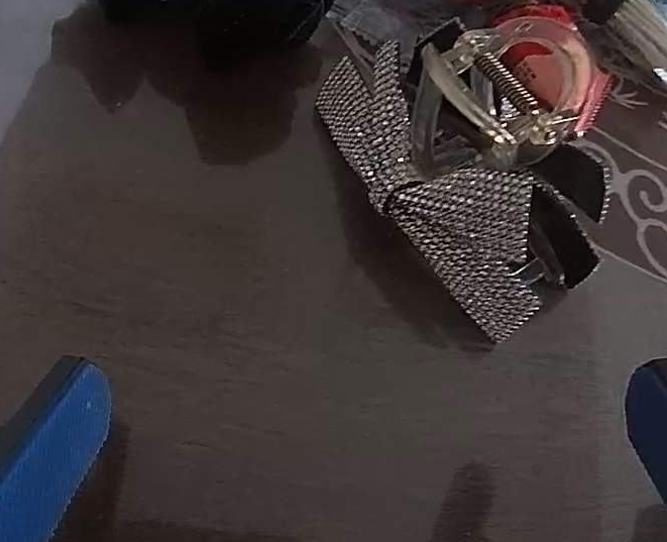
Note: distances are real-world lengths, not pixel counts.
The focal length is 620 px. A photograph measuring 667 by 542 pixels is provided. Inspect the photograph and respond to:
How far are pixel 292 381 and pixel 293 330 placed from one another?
13 mm

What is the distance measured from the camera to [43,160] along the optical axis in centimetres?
16.1

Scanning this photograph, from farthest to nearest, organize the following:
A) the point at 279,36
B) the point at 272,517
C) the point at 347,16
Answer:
the point at 347,16
the point at 279,36
the point at 272,517

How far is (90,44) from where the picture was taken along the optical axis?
0.602 ft

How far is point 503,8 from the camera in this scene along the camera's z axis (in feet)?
0.651

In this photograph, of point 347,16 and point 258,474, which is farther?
point 347,16

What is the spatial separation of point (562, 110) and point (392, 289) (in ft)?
0.272

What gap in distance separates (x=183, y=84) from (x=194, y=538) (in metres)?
0.130

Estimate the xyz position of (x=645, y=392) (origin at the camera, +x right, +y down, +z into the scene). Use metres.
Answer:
(0.057, 0.024, 0.105)

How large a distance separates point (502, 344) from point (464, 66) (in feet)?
0.244

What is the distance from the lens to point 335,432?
143mm

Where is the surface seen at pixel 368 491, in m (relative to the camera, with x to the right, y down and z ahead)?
(0.008, 0.051, 0.138)

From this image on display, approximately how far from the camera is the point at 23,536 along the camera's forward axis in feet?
0.258

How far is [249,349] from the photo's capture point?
149 mm

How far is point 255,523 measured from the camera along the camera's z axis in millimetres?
130

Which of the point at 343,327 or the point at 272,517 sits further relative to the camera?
the point at 343,327

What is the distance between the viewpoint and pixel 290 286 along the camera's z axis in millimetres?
159

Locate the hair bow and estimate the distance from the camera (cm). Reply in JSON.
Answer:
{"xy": [458, 224], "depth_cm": 15.5}
